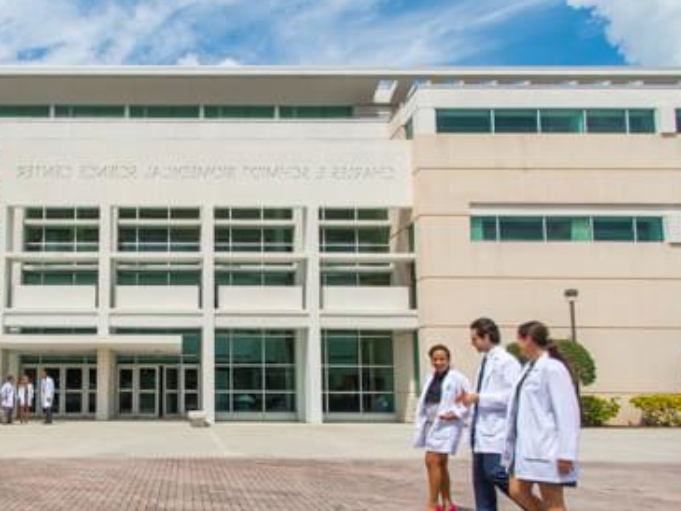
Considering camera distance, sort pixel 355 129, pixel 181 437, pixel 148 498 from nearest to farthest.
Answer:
1. pixel 148 498
2. pixel 181 437
3. pixel 355 129

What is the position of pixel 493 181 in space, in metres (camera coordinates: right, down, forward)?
(5.64, -2.75, 32.84)

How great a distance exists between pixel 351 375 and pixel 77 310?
39.3 feet

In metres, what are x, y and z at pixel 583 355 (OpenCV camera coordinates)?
(7.98, 3.59, 28.68)

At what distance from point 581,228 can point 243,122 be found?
1465 cm

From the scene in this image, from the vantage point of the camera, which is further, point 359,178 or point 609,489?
point 359,178

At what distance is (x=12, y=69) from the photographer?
1356 inches

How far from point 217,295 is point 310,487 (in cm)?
2110

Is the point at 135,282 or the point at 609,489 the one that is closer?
the point at 609,489

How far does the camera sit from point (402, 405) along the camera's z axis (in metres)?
32.6

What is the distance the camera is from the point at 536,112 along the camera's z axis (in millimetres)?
34213

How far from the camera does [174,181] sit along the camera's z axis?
3111cm

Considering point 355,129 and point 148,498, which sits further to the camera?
point 355,129

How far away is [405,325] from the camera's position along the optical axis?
3165cm

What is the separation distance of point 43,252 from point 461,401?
2754 cm

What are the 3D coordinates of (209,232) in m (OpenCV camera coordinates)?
(-5.40, -0.90, 30.76)

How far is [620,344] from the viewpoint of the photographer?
32096mm

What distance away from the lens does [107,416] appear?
98.7ft

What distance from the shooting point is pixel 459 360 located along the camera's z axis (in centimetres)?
3056

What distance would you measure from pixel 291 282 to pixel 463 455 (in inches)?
723

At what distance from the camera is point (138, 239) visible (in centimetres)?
3454

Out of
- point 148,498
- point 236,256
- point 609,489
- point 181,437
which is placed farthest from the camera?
point 236,256

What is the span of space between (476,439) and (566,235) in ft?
88.1
